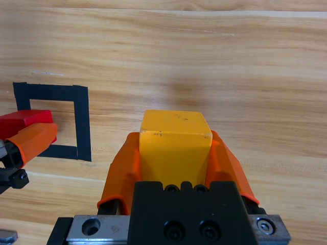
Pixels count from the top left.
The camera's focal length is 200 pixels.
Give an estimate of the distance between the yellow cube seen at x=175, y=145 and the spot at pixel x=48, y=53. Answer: 21.7 cm
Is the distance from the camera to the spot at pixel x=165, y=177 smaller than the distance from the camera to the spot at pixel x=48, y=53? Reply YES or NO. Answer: YES
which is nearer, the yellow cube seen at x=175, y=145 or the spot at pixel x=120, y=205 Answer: the spot at pixel x=120, y=205
